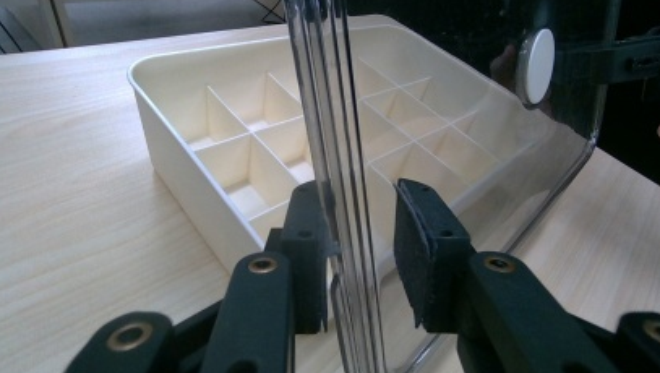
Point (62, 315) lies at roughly 18.5 centimeters from the camera.
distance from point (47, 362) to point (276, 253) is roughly 17.5 centimeters
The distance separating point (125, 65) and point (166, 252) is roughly 21.8 centimeters.
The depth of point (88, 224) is 22.2 centimeters.
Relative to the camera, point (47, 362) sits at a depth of 17.0 centimeters.
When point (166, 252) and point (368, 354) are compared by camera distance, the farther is point (166, 252).
